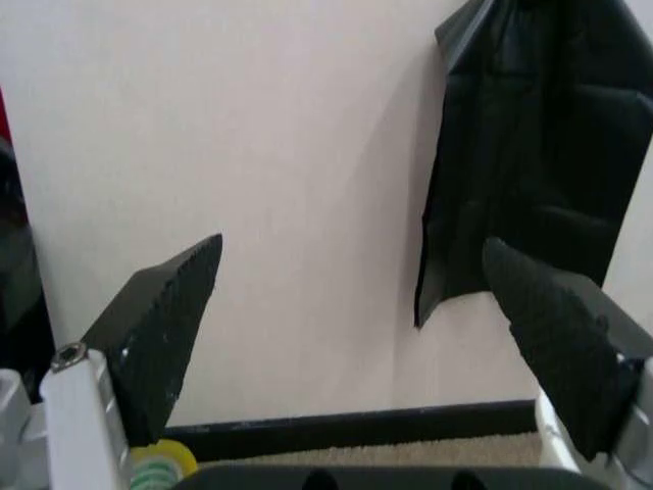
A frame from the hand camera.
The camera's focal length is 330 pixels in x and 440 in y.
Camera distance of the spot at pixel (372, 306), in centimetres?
48.7 centimetres

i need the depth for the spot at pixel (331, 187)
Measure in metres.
0.428 metres

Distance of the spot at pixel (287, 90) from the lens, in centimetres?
38.7 centimetres

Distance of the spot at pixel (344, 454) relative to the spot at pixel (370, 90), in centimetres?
43.6 centimetres

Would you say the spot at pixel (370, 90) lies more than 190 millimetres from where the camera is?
yep

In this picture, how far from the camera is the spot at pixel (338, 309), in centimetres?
47.8 centimetres

